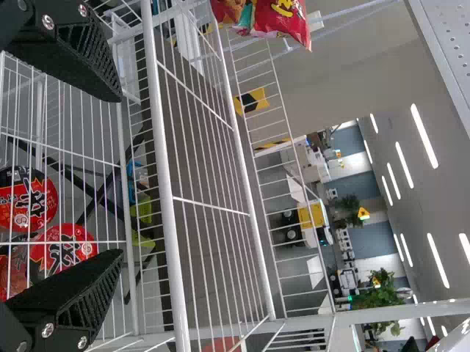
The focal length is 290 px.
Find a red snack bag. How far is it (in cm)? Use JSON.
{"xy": [277, 17], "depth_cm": 50.4}
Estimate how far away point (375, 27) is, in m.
1.511
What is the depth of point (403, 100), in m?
2.048
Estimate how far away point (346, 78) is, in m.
1.656
